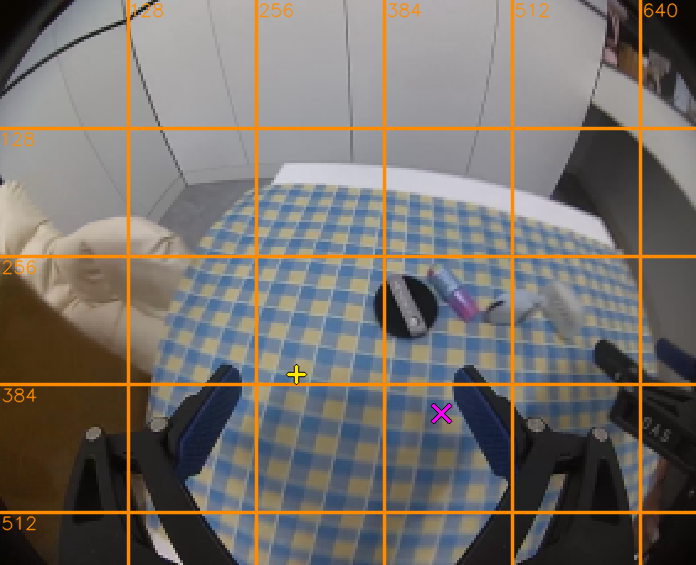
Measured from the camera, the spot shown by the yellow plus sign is 7.8 in away.
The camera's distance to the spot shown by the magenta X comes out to 7.0 in.
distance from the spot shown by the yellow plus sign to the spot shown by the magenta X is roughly 4.5 in
